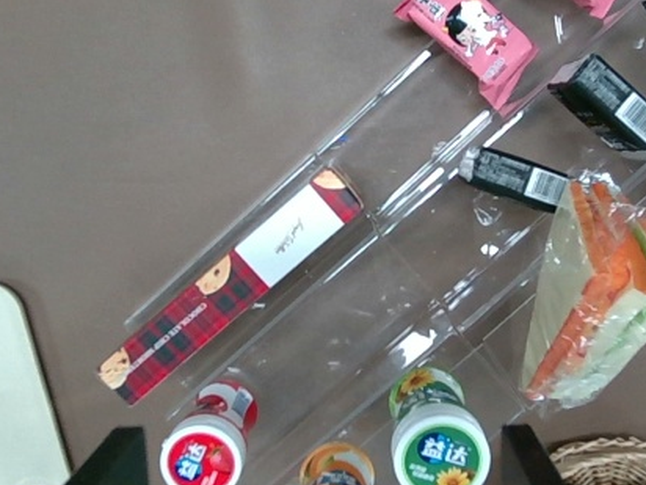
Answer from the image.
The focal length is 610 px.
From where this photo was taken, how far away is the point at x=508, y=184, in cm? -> Looks like 39.8 cm.
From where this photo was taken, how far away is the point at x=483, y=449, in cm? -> Looks like 33.5 cm.
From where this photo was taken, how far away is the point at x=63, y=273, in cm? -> Looks like 57.8 cm.
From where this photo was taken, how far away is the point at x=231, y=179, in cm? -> Looks like 55.4 cm.
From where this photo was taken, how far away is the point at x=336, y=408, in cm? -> Looks like 58.1 cm.
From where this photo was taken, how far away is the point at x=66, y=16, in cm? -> Looks like 54.1 cm.
